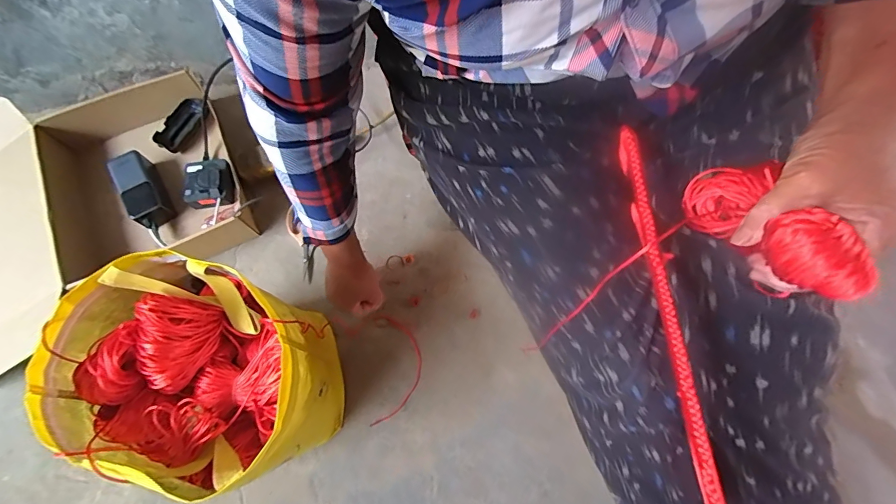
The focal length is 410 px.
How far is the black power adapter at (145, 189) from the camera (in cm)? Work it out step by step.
Edges: (124, 153), (158, 227)
Actual span ≈ 14.0 cm
Span in pixels = sqrt((158 - 124)^2 + (227 - 153)^2) = 81 px
Depth = focal length * actual span / span in pixels = 410 * 14.0 / 81 = 70.9 cm
